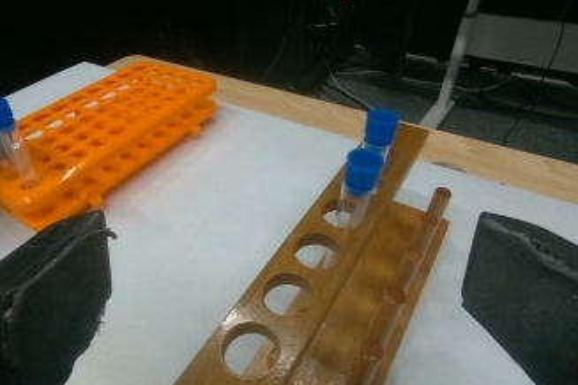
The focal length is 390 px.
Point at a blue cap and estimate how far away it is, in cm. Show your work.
Position in the image: (380, 126)
Endpoints: (367, 125), (397, 130)
Apparent size = √((397 − 367)² + (130 − 125)²) = 30 px
Actual size ≈ 1.5 cm
Distance from the camera = focal length × actual size / apparent size = 390 × 1.5 / 30 = 19.5 cm
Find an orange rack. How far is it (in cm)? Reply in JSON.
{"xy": [94, 135], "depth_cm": 35.0}
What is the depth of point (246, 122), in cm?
44.2
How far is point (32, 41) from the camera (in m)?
1.154
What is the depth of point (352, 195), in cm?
18.1
